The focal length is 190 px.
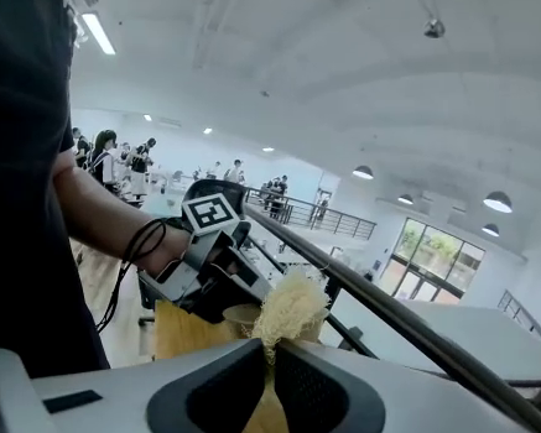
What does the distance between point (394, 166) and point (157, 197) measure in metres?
6.366

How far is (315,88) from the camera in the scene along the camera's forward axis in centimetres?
383.4

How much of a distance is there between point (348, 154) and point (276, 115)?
2525 mm

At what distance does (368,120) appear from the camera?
4152 mm

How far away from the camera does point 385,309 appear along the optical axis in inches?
20.68

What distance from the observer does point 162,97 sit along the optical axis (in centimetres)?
370.9

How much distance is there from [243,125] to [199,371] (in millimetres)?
5240

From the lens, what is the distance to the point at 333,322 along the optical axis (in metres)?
0.720

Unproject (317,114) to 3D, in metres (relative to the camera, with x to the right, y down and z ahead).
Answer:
(1.226, -2.729, 4.695)

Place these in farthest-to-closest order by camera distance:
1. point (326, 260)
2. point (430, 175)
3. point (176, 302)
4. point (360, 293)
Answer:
1. point (430, 175)
2. point (326, 260)
3. point (360, 293)
4. point (176, 302)

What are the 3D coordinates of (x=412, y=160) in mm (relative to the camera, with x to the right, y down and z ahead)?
(4011, -1734, 4586)

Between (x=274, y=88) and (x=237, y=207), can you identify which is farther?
(x=274, y=88)

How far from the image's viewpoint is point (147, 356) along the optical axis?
983 mm

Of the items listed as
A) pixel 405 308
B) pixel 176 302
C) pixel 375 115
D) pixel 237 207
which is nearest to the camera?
pixel 176 302

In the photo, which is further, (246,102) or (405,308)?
(246,102)

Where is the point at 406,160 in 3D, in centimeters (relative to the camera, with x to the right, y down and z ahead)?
(391.4, -175.7, 474.5)

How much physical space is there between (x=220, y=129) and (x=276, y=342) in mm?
5268

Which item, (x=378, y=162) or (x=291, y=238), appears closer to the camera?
(x=291, y=238)

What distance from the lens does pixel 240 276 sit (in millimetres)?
234

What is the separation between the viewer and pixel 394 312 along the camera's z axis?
0.499 metres

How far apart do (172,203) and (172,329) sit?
1.981 m

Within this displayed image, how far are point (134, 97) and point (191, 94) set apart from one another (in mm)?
1362

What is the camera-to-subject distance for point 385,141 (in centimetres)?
457.6
